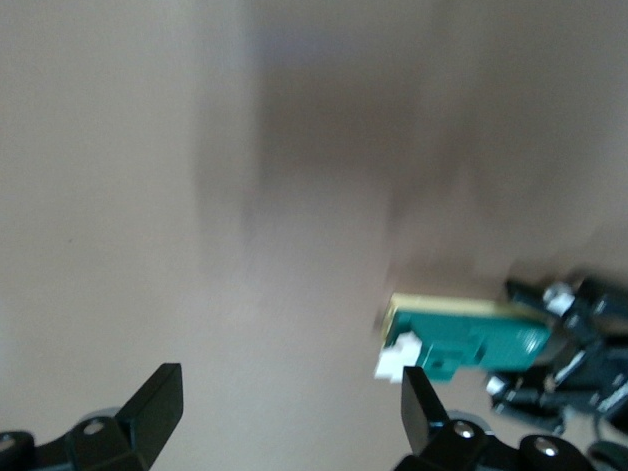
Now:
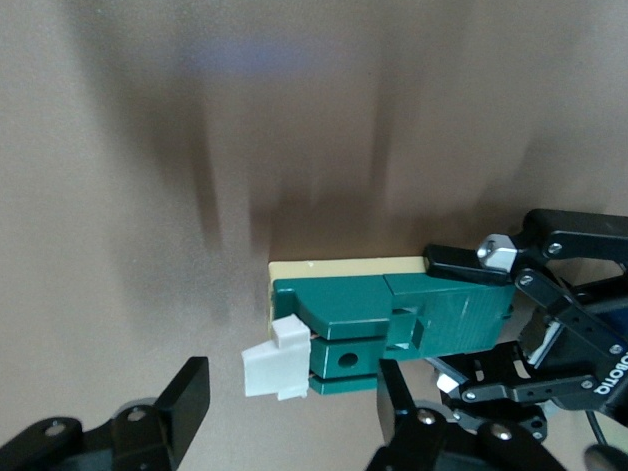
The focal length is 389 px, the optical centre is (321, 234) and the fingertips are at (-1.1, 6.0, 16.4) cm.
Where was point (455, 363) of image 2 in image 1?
[502, 372]
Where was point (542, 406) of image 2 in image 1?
[561, 409]
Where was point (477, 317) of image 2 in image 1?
[525, 345]
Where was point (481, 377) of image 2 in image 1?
[519, 383]
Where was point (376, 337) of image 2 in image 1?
[457, 352]
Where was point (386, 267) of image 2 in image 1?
[469, 310]
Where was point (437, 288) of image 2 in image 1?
[501, 325]
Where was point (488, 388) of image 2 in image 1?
[524, 393]
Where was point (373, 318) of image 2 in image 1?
[457, 340]
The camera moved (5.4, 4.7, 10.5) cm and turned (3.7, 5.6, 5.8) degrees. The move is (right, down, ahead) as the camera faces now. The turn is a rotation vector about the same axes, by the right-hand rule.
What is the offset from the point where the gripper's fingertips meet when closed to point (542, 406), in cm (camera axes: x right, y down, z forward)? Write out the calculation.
In image 1: (561, 409)
Lens distortion: small
With the camera's turn undone = (561, 409) rotated by (-3.7, -5.6, -5.8) degrees = (534, 406)
Disparity in x = 534 - 542 = -8 px, too small to triangulate
Depth by eye ~ 21.5 cm
Right of the camera ~ 12.4 cm
Down from the camera ~ 9.7 cm
From the fingertips = (right, down, depth) - fingertips = (12.4, 9.7, 21.5) - (-1.1, 6.0, 16.4) = (13.5, 3.7, 5.1) cm
Would the fingertips close on that exact spot? no
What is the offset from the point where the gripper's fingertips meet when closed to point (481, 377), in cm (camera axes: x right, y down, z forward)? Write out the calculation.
In image 1: (519, 383)
Lens distortion: small, but the parallax is too slight for a reliable depth
Depth by eye ~ 21.9 cm
Right of the camera = (x - centre x) * depth / focal length = (481 - 321) * 21.9 / 389 = 9.0 cm
Down from the camera = (y - centre y) * depth / focal length = (377 - 234) * 21.9 / 389 = 8.1 cm
From the fingertips = (right, down, depth) - fingertips = (9.0, 8.1, 21.9) - (-1.1, 6.0, 16.4) = (10.1, 2.1, 5.5) cm
Would the fingertips close on that exact spot? no
